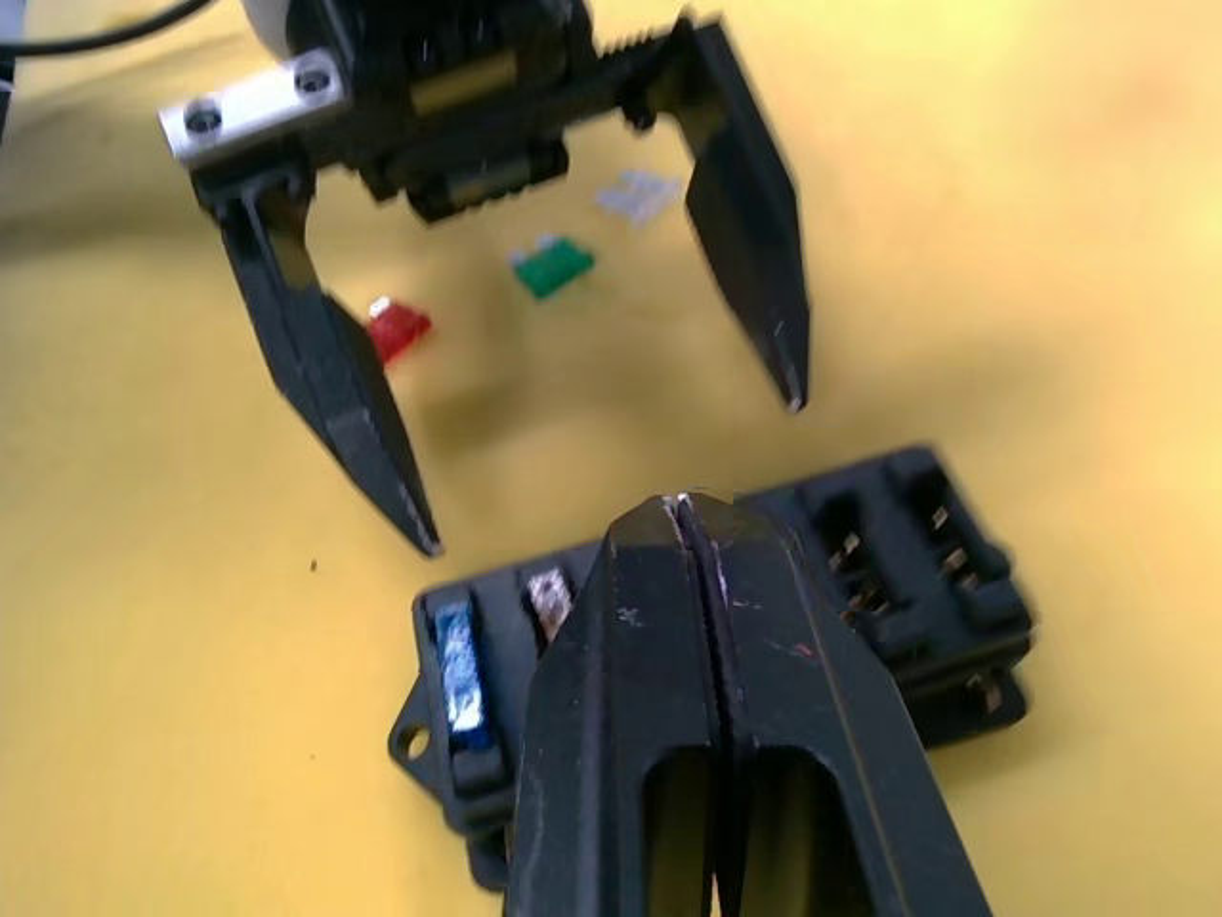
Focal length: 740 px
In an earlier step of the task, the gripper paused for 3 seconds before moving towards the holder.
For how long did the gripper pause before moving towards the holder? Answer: The gripper paused for 3 seconds.
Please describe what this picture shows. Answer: The picture shows two dark grippers, one closed in the foreground and one open beyond it, around a black slotted holder on a yellow surface with a few small coloured pieces lying nearby.
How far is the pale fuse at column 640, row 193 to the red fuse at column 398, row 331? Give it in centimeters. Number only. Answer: 7.9
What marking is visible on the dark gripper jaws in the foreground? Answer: The dark foreground jaws bear small light scratches and a little reddish mark.
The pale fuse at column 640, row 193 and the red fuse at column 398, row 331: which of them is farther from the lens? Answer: pale fuse
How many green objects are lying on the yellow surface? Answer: There is one green object on the yellow surface.
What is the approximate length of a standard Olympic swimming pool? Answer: 50 metres
